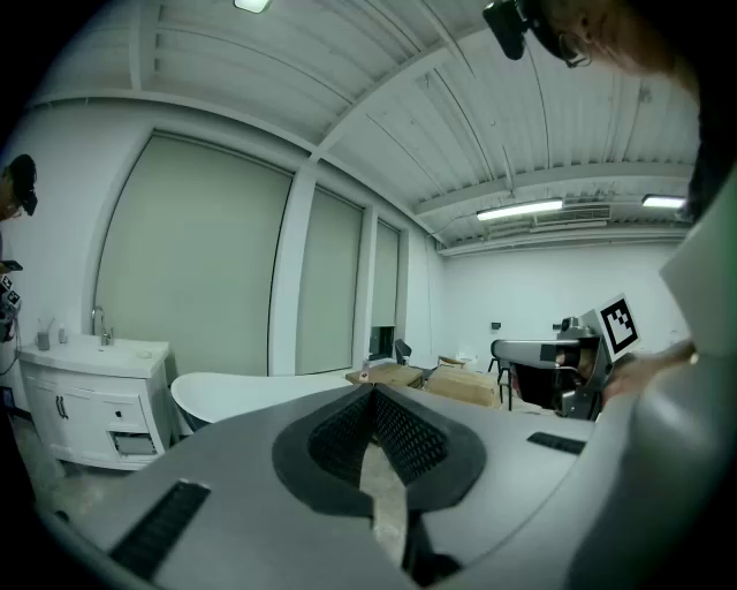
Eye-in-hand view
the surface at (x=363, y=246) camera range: 2.3 m
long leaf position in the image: not in frame
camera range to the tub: 1.0 m
